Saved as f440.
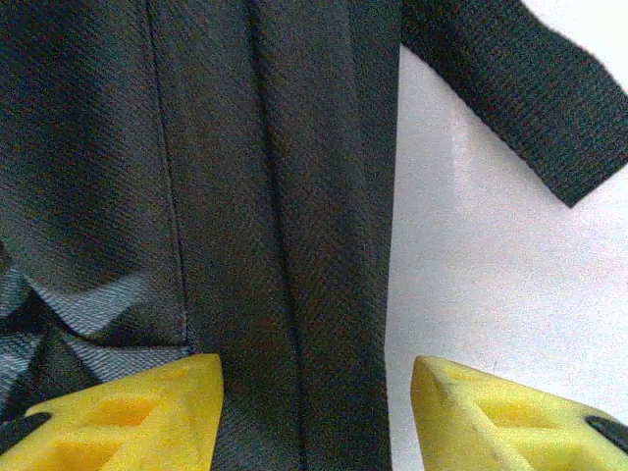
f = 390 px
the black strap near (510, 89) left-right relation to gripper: right
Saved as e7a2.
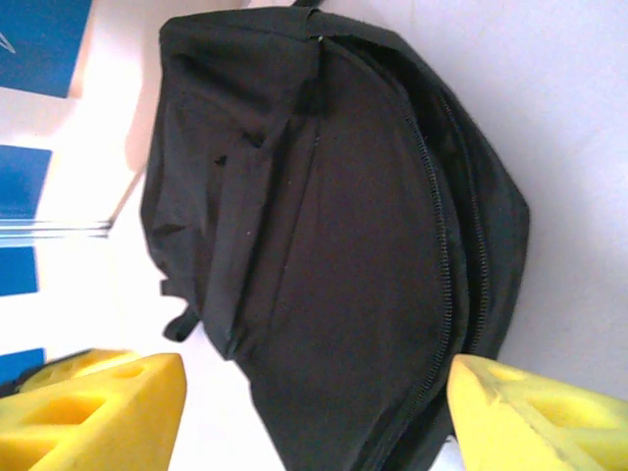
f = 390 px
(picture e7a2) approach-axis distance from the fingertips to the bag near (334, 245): 0.160 meters
